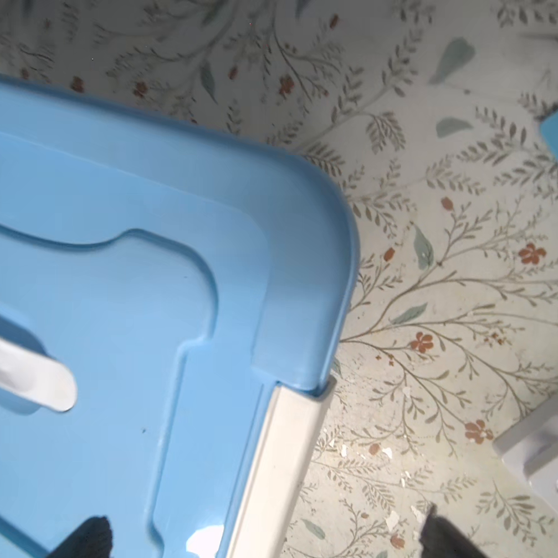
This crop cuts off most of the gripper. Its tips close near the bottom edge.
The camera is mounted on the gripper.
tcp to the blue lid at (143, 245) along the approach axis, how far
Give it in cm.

8.7 cm ahead.

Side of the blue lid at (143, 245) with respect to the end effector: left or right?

It's left for the blue lid at (143, 245).

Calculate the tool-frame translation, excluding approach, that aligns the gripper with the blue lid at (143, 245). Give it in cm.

Shift 4.8 cm to the left and 4.6 cm up.

